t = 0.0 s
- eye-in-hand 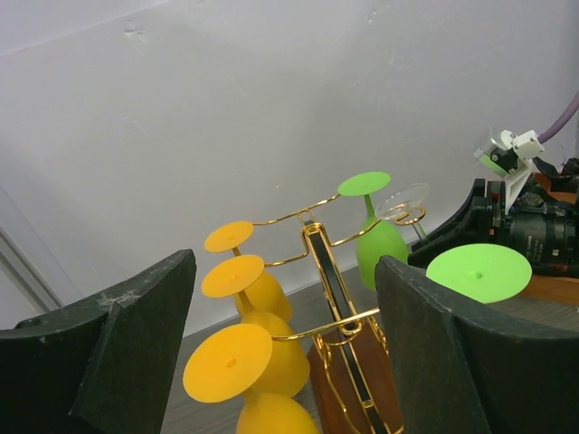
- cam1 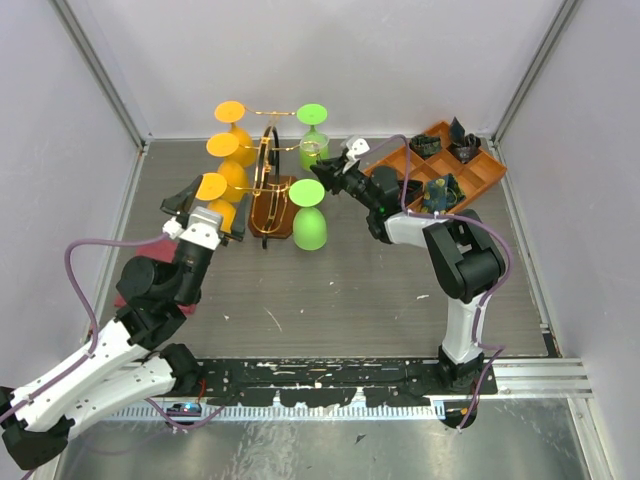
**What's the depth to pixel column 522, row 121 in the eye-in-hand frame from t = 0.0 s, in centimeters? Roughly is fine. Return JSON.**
{"answer_cm": 76}

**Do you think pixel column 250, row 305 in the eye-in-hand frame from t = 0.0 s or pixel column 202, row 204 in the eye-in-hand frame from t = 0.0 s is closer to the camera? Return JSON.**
{"answer": "pixel column 250, row 305 in the eye-in-hand frame from t = 0.0 s"}

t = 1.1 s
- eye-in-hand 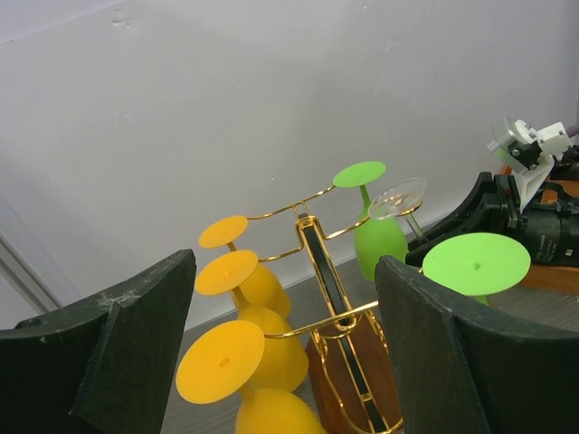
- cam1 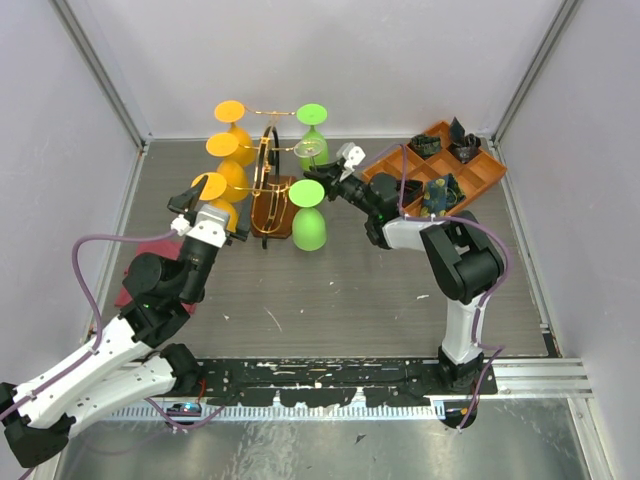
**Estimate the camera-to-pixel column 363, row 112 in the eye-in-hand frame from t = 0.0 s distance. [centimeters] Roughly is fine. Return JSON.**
{"answer_cm": 68}

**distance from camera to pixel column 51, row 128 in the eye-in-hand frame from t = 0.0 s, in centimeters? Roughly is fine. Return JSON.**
{"answer_cm": 57}

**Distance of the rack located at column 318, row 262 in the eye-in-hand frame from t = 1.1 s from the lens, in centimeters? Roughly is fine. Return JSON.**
{"answer_cm": 33}

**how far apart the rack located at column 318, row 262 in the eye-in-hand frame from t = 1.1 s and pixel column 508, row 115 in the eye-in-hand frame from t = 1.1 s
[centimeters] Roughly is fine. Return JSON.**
{"answer_cm": 67}

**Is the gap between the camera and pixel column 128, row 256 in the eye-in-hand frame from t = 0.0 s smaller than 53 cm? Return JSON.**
{"answer": false}

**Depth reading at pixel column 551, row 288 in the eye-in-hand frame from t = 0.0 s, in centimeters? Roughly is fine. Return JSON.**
{"answer_cm": 54}

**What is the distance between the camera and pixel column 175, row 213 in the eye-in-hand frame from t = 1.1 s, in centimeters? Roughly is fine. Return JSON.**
{"answer_cm": 67}

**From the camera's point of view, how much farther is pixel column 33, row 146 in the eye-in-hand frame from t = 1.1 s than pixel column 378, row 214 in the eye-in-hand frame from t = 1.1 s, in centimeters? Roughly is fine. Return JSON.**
{"answer_cm": 20}

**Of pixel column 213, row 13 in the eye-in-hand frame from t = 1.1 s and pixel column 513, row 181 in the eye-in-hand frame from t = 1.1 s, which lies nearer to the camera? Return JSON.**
{"answer": "pixel column 513, row 181 in the eye-in-hand frame from t = 1.1 s"}

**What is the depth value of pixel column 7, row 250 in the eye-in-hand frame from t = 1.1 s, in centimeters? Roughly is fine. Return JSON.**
{"answer_cm": 61}

